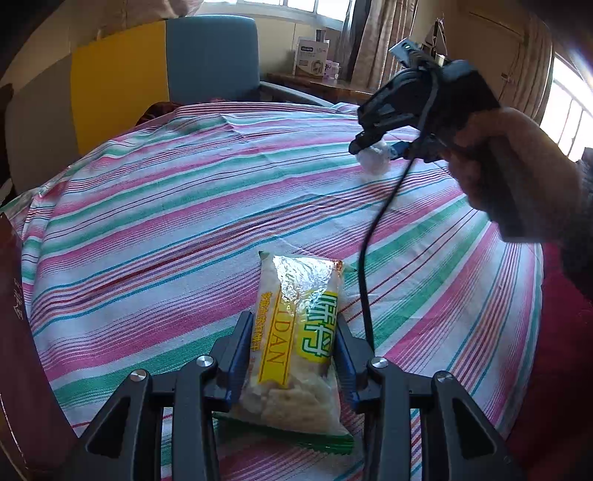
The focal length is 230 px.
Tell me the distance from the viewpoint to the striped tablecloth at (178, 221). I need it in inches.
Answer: approx. 6.6 in
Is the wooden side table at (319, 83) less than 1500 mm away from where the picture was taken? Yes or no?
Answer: yes
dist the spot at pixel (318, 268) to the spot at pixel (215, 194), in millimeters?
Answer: approx. 131 mm
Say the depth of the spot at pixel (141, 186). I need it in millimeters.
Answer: approx. 193 mm
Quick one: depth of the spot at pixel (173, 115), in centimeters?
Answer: approx. 30.8 cm
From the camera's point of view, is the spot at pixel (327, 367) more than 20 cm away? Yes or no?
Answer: no
